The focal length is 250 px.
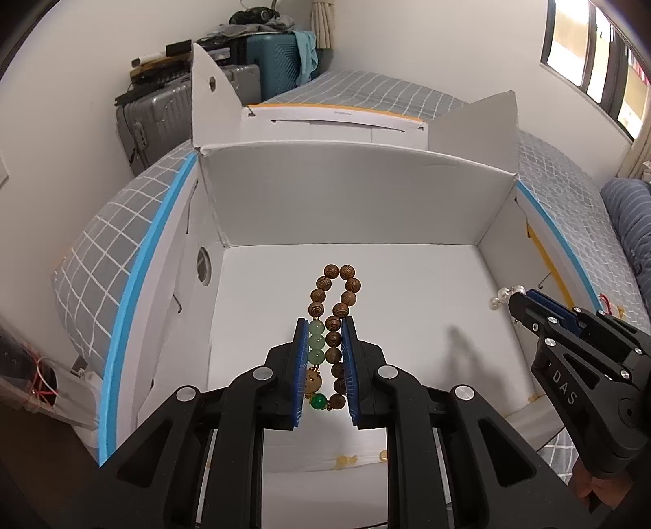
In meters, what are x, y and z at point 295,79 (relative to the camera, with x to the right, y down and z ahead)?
(-0.114, -0.760, 0.799)

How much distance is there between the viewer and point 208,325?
0.645 feet

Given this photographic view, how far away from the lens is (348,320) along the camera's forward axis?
11.4 centimetres

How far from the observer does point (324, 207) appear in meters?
0.23

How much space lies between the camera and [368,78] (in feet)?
2.78

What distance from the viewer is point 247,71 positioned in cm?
58.8

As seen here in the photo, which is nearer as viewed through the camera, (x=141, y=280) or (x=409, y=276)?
(x=141, y=280)

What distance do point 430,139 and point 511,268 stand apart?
29.2cm

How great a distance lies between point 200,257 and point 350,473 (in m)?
0.21

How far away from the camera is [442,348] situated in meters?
0.21

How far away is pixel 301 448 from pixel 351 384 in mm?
124

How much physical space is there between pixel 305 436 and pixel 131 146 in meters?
0.80

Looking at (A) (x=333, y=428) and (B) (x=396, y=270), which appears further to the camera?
(B) (x=396, y=270)

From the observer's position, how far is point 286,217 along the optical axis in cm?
23.8

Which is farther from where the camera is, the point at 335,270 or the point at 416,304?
the point at 416,304

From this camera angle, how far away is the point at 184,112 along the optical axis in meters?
0.47

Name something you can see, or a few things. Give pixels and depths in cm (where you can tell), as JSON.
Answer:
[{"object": "open box", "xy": [350, 203], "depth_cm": 23.3}, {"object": "wooden bead bracelet", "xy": [336, 301]}]

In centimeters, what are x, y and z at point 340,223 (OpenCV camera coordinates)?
(1.7, -4.5, 25.2)
